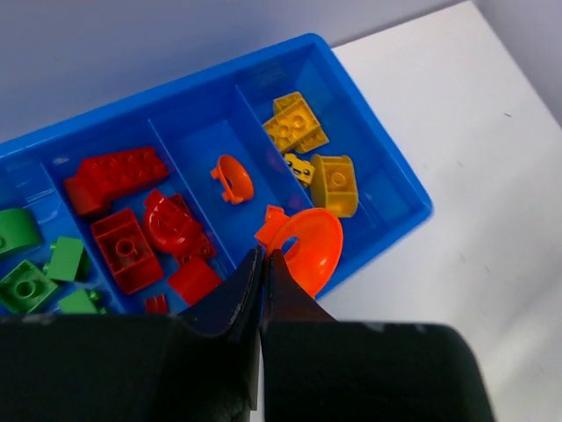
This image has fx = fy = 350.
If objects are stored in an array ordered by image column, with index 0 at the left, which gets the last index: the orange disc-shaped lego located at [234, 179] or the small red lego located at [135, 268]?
The orange disc-shaped lego.
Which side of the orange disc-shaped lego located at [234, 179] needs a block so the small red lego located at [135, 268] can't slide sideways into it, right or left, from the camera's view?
Left.
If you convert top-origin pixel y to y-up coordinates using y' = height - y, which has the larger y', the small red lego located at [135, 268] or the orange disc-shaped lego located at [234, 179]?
The orange disc-shaped lego.
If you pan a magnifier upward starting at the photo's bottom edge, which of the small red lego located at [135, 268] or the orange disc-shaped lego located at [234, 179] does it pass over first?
The small red lego.
